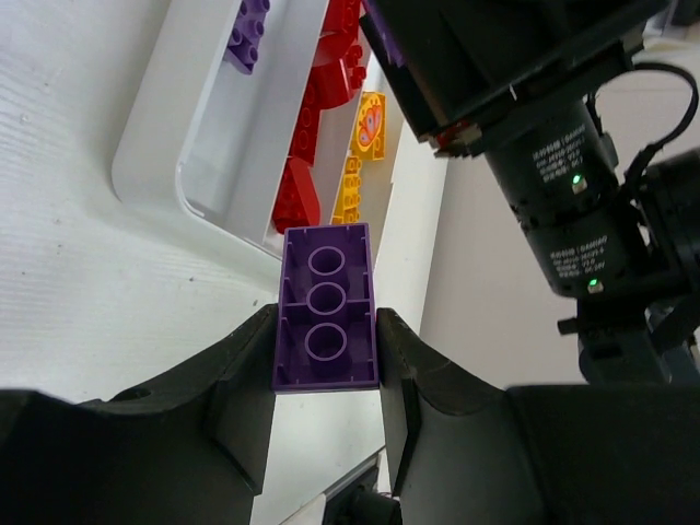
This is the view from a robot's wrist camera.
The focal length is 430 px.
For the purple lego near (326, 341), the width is 3.1 cm.
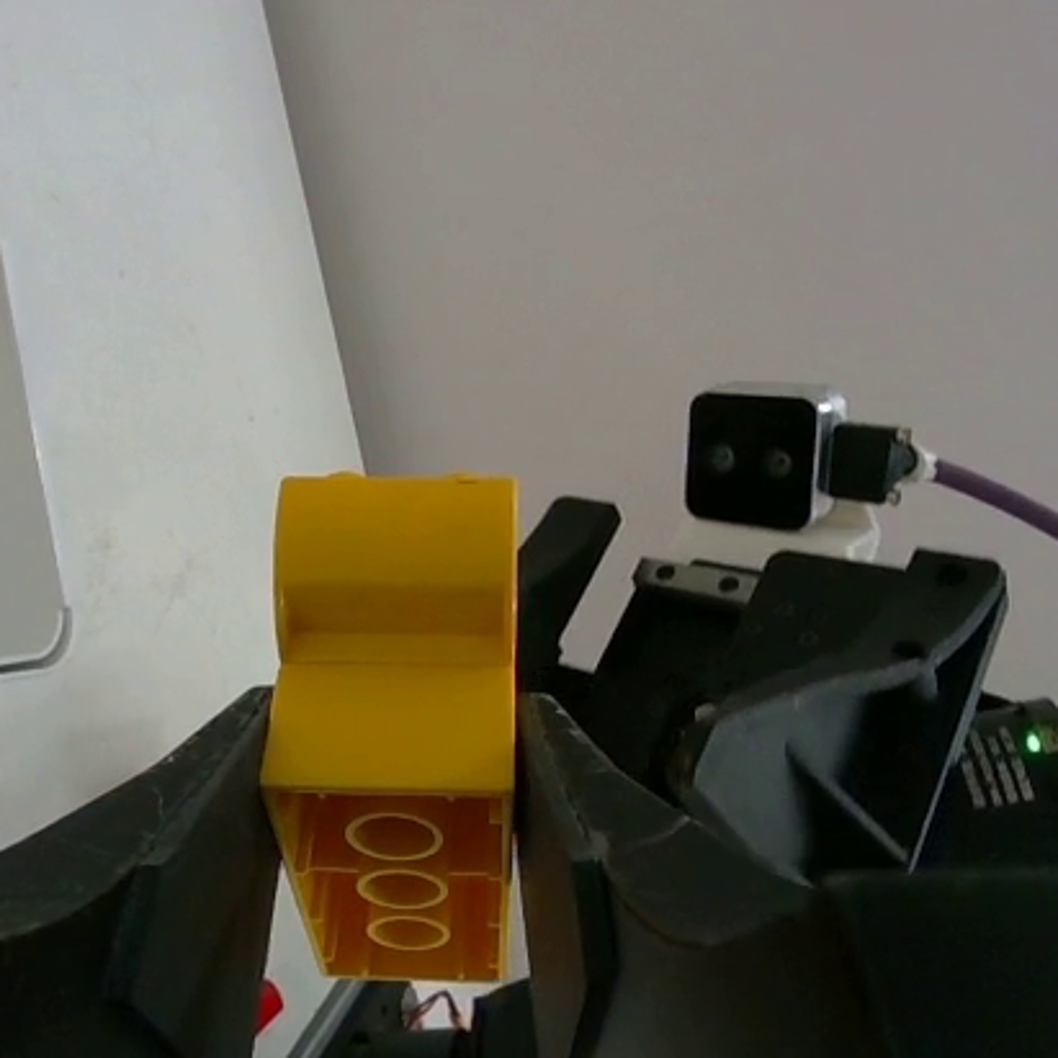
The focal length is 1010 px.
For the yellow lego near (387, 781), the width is 3.2 cm.
